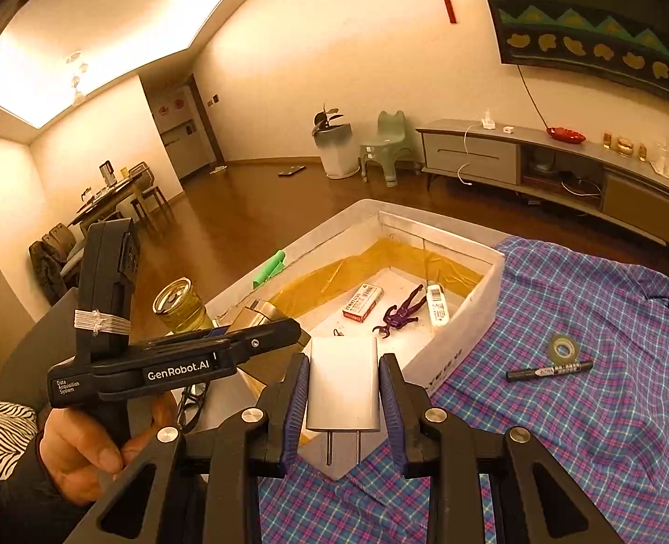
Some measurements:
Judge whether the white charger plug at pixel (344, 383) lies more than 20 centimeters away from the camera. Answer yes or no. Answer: no
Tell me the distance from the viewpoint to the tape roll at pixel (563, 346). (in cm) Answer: 29.1 centimeters
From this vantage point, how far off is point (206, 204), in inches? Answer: 121.7 inches
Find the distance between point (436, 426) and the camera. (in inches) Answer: 2.7 inches
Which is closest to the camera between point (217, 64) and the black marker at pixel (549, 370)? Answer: the black marker at pixel (549, 370)
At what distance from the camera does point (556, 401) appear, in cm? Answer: 23.8 centimeters
